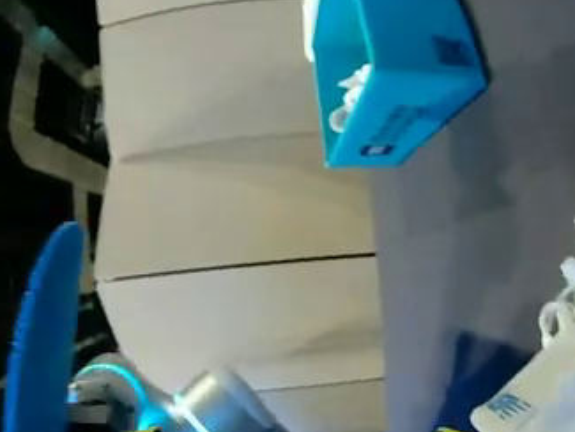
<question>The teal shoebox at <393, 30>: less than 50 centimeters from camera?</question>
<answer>Yes.</answer>
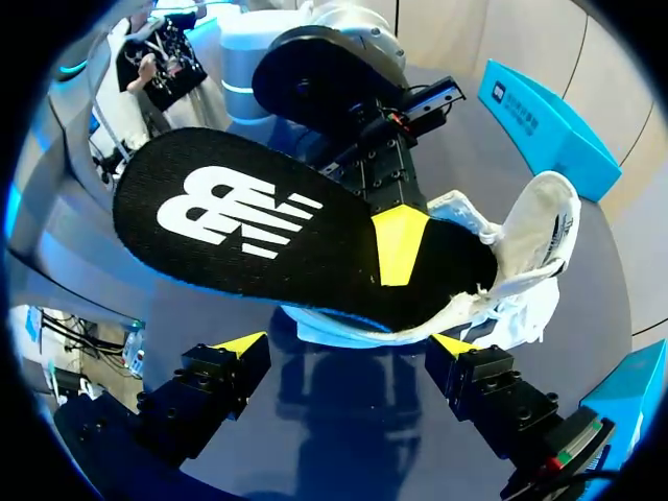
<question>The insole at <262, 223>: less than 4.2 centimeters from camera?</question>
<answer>No.</answer>
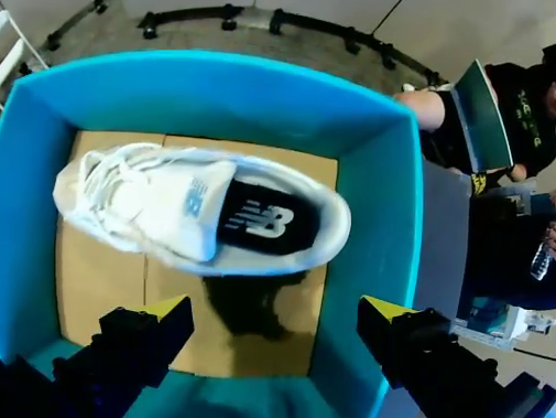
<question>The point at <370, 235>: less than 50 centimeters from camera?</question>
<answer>Yes.</answer>
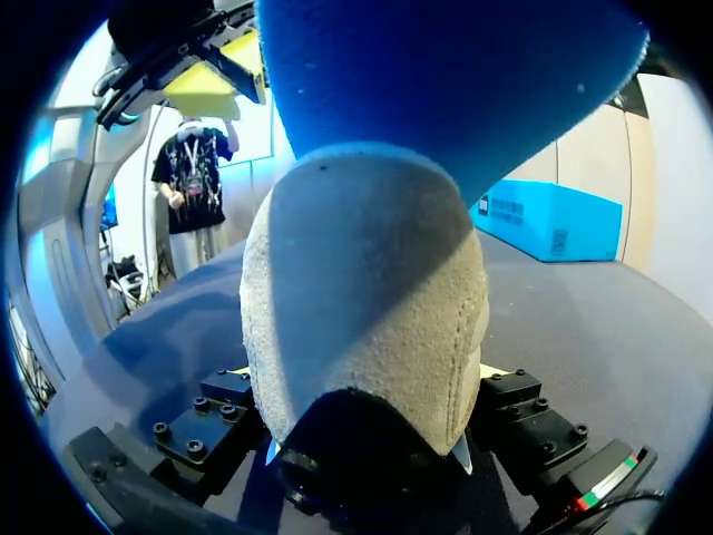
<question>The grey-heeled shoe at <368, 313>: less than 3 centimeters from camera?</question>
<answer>No.</answer>
